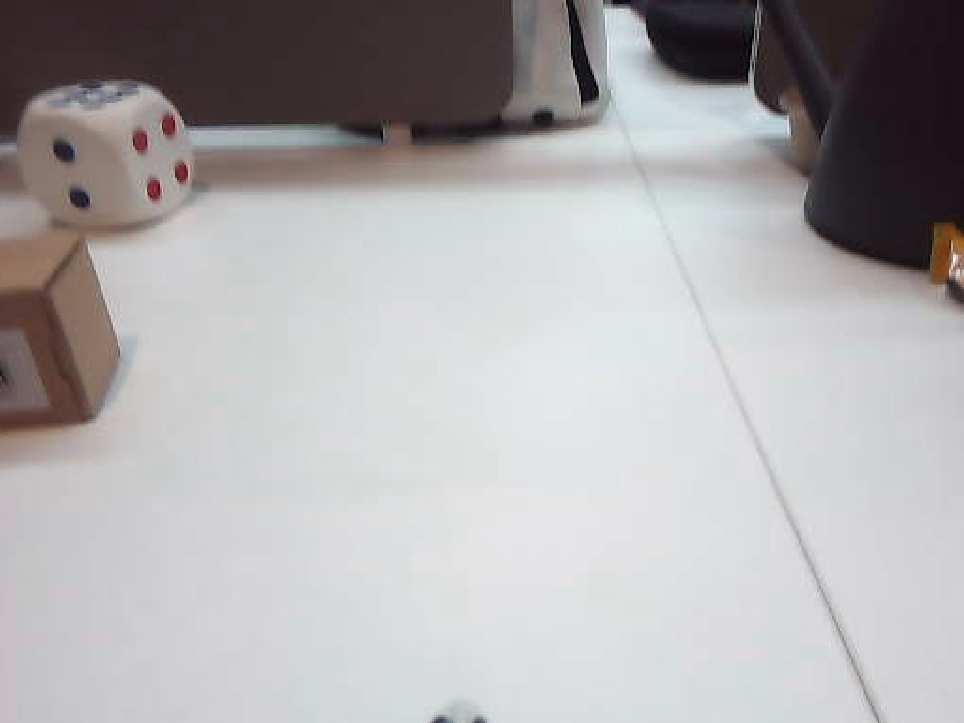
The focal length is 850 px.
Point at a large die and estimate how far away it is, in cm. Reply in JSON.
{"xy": [106, 149], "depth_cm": 54.7}
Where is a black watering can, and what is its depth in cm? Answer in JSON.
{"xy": [953, 100], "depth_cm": 48.0}
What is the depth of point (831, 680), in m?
0.265
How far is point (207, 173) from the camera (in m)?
0.682
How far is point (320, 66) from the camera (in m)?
0.700
